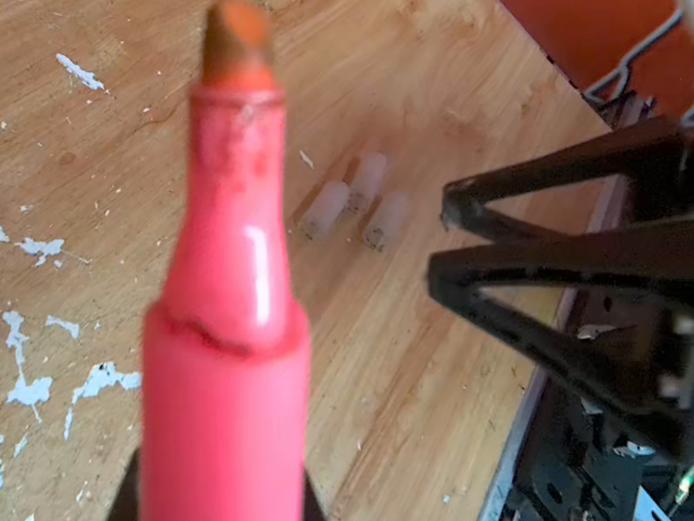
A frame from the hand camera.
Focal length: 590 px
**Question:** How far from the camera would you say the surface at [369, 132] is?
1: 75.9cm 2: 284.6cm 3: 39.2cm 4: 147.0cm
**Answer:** 3: 39.2cm

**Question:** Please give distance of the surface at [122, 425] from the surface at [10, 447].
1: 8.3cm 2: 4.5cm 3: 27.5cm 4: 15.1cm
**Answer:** 2: 4.5cm

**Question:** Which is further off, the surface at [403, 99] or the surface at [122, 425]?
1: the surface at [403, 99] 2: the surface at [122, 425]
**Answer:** 1: the surface at [403, 99]

